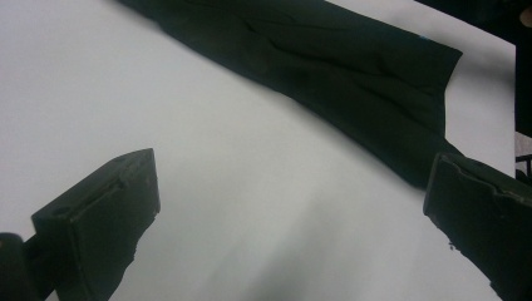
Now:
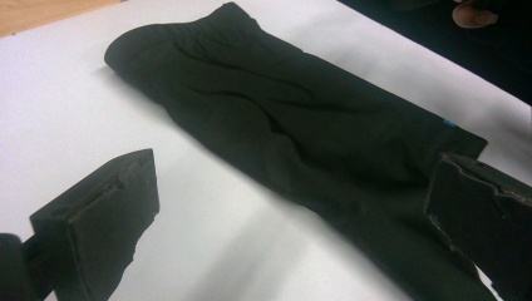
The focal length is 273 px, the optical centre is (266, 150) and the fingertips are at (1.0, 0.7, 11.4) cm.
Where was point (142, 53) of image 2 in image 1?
out of view
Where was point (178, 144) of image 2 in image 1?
[171, 51]
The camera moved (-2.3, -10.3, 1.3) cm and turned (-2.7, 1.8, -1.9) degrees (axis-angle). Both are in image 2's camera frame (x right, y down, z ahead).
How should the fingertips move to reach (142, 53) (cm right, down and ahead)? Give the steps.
In image 1: out of view, so can't triangulate
Depth by eye ~ 24.7 cm
Right of the camera = (x - centre x) * depth / focal length = (142 - 266) * 24.7 / 273 = -11.2 cm
Down from the camera = (y - centre y) * depth / focal length = (53 - 150) * 24.7 / 273 = -8.8 cm
From the fingertips = (right, down, depth) - fingertips = (-11.2, -8.8, 24.7) - (1.0, 0.7, 11.4) = (-12.2, -9.5, 13.3) cm
Between the fingers? no
